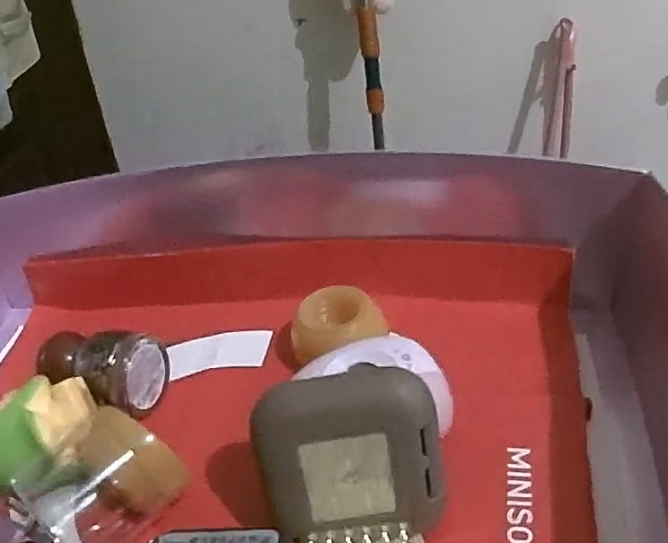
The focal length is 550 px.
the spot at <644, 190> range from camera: 0.180 meters
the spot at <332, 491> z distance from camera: 0.132 meters
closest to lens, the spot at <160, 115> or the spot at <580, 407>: the spot at <580, 407>
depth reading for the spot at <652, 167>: 1.101 meters
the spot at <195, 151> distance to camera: 1.338 meters
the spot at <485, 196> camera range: 0.201 meters
